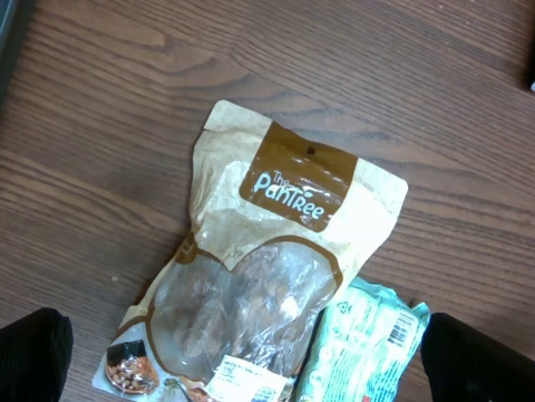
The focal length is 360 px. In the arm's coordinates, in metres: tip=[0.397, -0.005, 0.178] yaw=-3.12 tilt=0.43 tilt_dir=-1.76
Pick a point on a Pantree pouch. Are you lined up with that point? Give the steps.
Pantree pouch: at (297, 204)
Spot straight below the gripper: (219, 244)
Gap right in the picture ~ 0.054 m
Gap up in the picture ~ 0.027 m
Picture right, in the arm's axes = (cos(yaw), sin(yaw)) = (cos(-3.12), sin(-3.12)) = (-1.000, -0.022)
Picture up, in the arm's axes = (-sin(yaw), cos(yaw)) = (0.022, -1.000)
Move = gap right * picture right + gap up * picture up = 0.054 * (-1.000, -0.022) + 0.027 * (0.022, -1.000) = (-0.053, -0.028) m
New position = tip + move = (0.397, -0.005) + (-0.053, -0.028) = (0.344, -0.033) m
Length of the move = sqrt((-0.053)**2 + (-0.028)**2) = 0.060 m
Lined up (within 0.02 m)? 0.060 >= 0.02, so no
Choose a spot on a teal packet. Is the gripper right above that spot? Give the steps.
Teal packet: at (370, 331)
Spot straight below the gripper: (219, 244)
Gap right in the picture ~ 0.115 m
Gap up in the picture ~ -0.067 m
Picture right, in the arm's axes = (cos(yaw), sin(yaw)) = (cos(-3.12), sin(-3.12)) = (-1.000, -0.022)
Picture up, in the arm's axes = (-sin(yaw), cos(yaw)) = (0.022, -1.000)
Move = gap right * picture right + gap up * picture up = 0.115 * (-1.000, -0.022) + (-0.067) * (0.022, -1.000) = (-0.116, 0.064) m
New position = tip + move = (0.397, -0.005) + (-0.116, 0.064) = (0.281, 0.059) m
Length of the move = sqrt((-0.116)**2 + 0.064**2) = 0.132 m
Lined up (within 0.02 m)? 0.132 >= 0.02, so no
